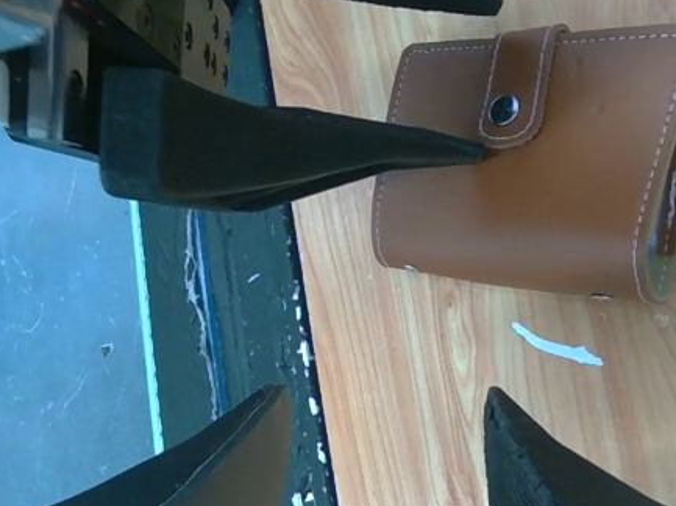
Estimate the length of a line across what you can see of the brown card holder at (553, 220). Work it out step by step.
True size ≈ 7.8 cm
Edge pixels: (515, 286), (554, 26)
Apparent size = √((554 - 515)² + (286 - 26)²) = 263 px
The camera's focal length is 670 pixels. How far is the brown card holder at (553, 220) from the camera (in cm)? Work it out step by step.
Distance from the camera = focal length × true size / apparent size = 670 × 7.8 / 263 = 19.9 cm
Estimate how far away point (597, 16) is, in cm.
21.1
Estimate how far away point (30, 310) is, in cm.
47.7
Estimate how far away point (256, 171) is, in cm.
14.7
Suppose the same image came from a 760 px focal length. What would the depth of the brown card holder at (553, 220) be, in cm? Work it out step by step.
Distance from the camera = focal length × true size / apparent size = 760 × 7.8 / 263 = 22.5 cm
